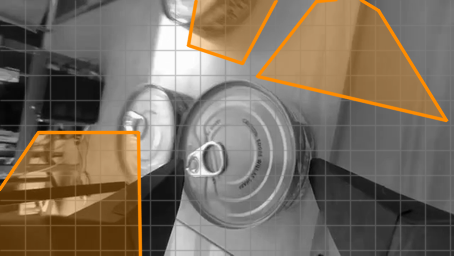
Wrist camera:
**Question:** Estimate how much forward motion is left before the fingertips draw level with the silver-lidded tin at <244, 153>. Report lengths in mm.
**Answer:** ~18 mm

